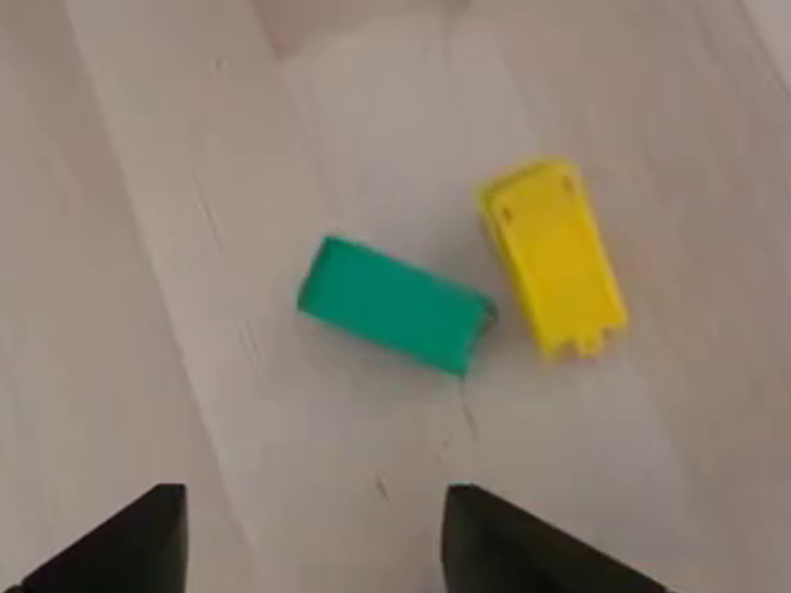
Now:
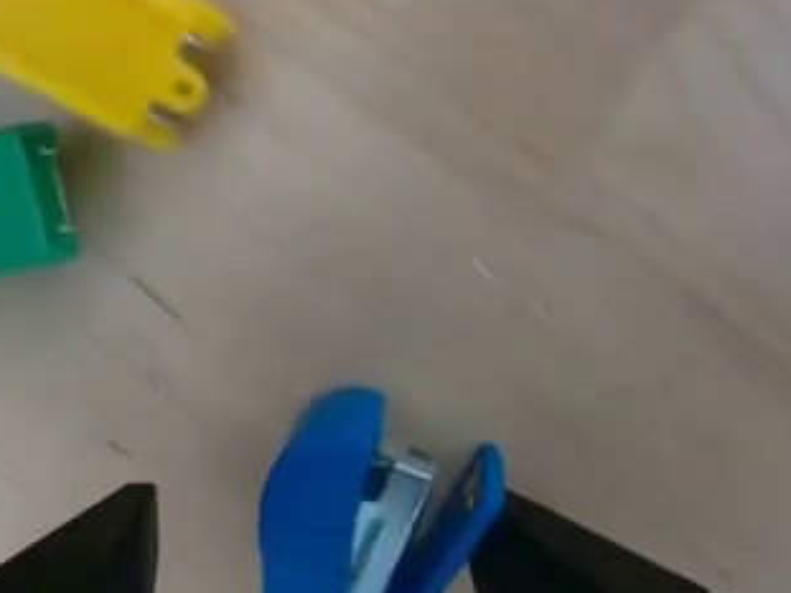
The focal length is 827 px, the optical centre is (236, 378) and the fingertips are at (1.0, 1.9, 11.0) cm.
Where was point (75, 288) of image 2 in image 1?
[427, 388]
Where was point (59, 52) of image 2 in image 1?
[553, 287]
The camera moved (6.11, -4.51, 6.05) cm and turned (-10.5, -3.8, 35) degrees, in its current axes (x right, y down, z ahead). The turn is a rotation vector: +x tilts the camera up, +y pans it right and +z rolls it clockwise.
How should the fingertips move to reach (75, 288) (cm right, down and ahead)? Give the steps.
Match in image 1: (427, 388)
Lens distortion: small
Without the rotation = (427, 388) rotated by (10.5, 3.8, -35) degrees = (412, 109)
Shift in x = 412 - 75 = 337 px
Pixels from centre = 412 - 236 = 176 px
Depth = (focal length * move right - pixels from centre * move ahead) / shift = (827 * 6.11 - 176 * 6.05) / 337 = (5052.97 - 1064.8) / 337 = 3988.17 / 337 = 11.8 cm
Right of the camera = (x - centre x) * depth / focal length = (75 - 236) * 11.8 / 827 = -2.3 cm
Down from the camera = (y - centre y) * depth / focal length = (288 - 378) * 11.8 / 827 = -1.3 cm
Offset = (right, down, depth) - fingertips = (-2.3, -1.3, 11.8) - (1.0, 1.9, 11.0) = (-3.3, -3.2, 0.8) cm
Would closing now pinch that exact spot? no
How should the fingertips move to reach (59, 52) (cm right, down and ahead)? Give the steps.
Match in image 1: (553, 287)
Lens distortion: small
Without the rotation = (553, 287) rotated by (10.5, 3.8, -35) degrees = (468, -67)
Shift in x = 468 - 59 = 409 px
Pixels from centre = 468 - 236 = 232 px
Depth = (focal length * move right - pixels from centre * move ahead) / shift = (827 * 6.11 - 232 * 6.05) / 409 = (5052.97 - 1403.6) / 409 = 3649.37 / 409 = 8.9 cm
Right of the camera = (x - centre x) * depth / focal length = (59 - 236) * 8.9 / 827 = -1.9 cm
Down from the camera = (y - centre y) * depth / focal length = (52 - 378) * 8.9 / 827 = -3.5 cm
Offset = (right, down, depth) - fingertips = (-1.9, -3.5, 8.9) - (1.0, 1.9, 11.0) = (-2.9, -5.4, -2.1) cm
Would closing now pinch that exact spot? no
